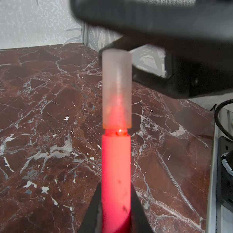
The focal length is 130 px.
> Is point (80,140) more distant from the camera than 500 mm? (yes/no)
No
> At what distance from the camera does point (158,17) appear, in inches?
1.7 in
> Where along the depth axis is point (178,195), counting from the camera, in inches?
9.0 in
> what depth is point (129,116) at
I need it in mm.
63 mm
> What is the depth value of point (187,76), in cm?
10.8 cm
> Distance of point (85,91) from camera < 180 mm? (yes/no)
No
